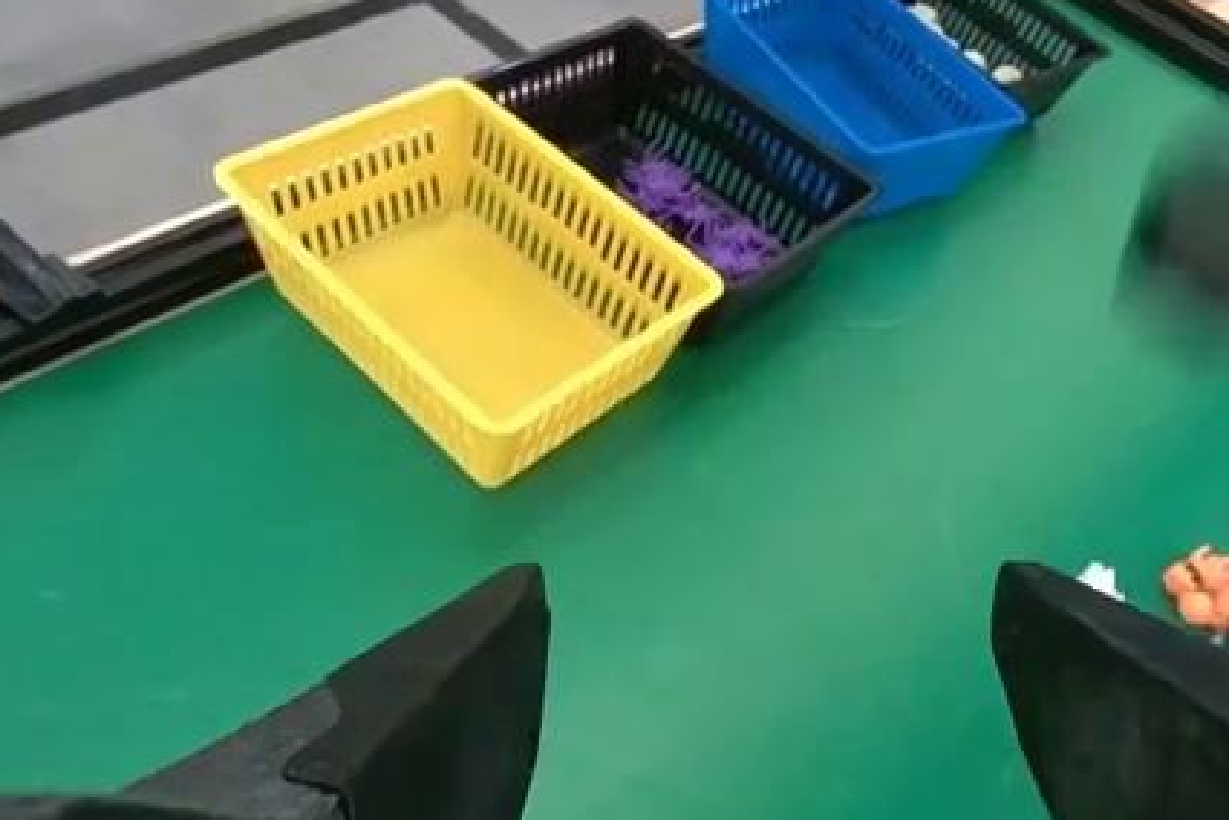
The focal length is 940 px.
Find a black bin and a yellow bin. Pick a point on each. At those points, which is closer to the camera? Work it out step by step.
Black bin: pixel (615, 96), depth: about 44.0 cm
Yellow bin: pixel (500, 293), depth: about 37.4 cm
Comparison: 37.4 < 44.0
Closer to the camera: yellow bin
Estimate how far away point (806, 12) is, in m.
0.508
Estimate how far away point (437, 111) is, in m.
0.360
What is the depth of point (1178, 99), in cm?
65.6
